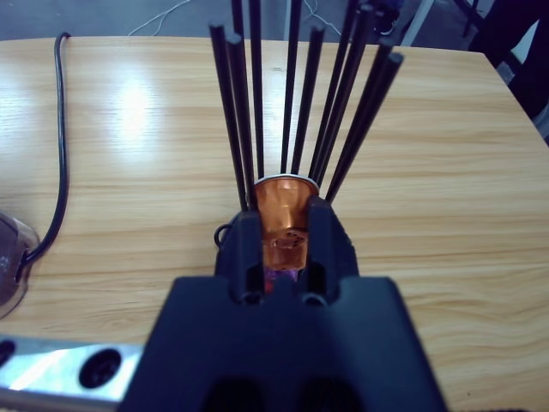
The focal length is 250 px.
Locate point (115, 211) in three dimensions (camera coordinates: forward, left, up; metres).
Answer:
(0.250, 0.164, 0.007)

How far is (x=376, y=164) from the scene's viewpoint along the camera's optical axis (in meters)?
0.307

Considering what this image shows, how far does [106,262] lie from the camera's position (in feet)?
0.746

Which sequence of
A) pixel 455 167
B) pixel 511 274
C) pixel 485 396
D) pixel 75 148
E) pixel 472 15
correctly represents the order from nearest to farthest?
pixel 485 396, pixel 511 274, pixel 75 148, pixel 455 167, pixel 472 15

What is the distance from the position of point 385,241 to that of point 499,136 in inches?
10.20

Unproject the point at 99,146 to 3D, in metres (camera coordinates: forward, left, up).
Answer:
(0.284, 0.205, 0.081)

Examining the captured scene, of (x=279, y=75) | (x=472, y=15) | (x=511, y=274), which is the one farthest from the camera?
(x=472, y=15)

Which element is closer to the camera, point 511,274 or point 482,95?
point 511,274

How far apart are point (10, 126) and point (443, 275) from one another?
1.656 feet

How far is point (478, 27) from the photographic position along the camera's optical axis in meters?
2.057

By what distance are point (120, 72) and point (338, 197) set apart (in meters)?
0.338

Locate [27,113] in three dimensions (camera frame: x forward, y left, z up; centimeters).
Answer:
(29.7, 30.8, 12.7)

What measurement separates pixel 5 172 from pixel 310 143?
1.094 ft

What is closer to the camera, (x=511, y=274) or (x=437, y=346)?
(x=437, y=346)

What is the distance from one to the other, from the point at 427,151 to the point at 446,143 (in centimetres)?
3.4

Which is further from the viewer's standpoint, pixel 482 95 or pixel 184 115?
pixel 482 95

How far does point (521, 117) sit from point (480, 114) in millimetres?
73

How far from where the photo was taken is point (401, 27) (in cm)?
183.0

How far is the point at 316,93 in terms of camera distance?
35.6 centimetres

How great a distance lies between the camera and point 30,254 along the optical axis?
0.715 ft

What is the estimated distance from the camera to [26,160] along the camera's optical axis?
268 millimetres

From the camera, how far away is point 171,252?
0.237 m

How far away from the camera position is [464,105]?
14.82 inches
